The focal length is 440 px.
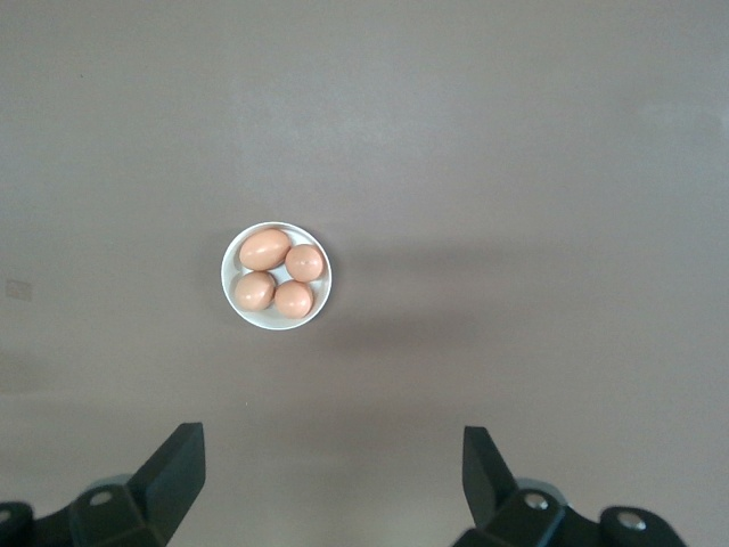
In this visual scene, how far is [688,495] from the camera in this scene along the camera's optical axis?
1.888ft

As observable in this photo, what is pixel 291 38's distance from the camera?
1.528 feet

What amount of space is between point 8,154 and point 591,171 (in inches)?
25.81

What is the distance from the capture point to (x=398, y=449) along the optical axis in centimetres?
56.5

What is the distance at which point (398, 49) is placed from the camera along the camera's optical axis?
1.537 ft

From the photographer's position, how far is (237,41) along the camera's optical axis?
1.529ft

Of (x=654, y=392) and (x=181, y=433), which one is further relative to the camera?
(x=654, y=392)

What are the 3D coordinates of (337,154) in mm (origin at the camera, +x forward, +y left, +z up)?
(491, 33, 134)

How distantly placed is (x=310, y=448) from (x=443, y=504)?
193 mm

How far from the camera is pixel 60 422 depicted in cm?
55.7

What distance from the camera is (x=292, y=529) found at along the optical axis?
1.931 ft

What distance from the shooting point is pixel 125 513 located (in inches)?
4.02

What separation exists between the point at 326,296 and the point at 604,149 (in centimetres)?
35.1

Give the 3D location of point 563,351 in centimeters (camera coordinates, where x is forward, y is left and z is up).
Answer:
(53.8, -24.0, -9.4)

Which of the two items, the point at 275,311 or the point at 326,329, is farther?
the point at 326,329

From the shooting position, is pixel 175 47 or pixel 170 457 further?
pixel 175 47

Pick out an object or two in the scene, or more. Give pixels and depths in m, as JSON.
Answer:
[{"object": "bowl", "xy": [278, 276], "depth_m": 0.501}]

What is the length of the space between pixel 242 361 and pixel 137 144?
0.911ft
